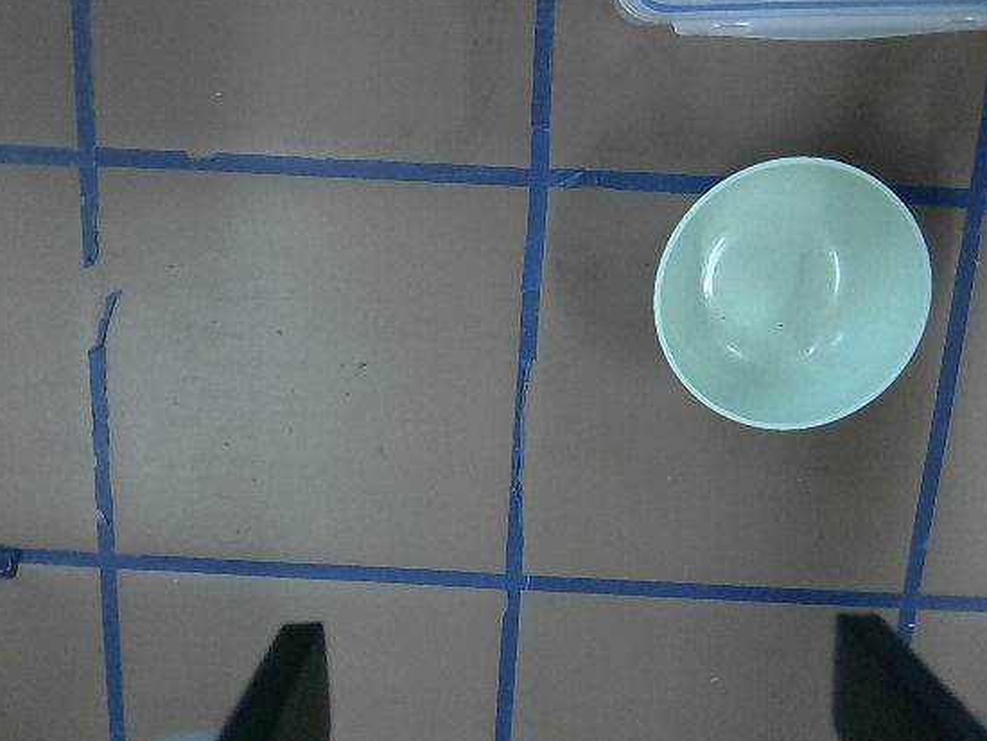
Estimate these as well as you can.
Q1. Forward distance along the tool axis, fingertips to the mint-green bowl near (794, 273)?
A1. Looking down the gripper's axis, the fingertips are behind the mint-green bowl near (794, 273) by 0.306 metres.

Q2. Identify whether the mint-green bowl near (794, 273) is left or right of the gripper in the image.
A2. To line up with the mint-green bowl near (794, 273), the gripper must shift right.

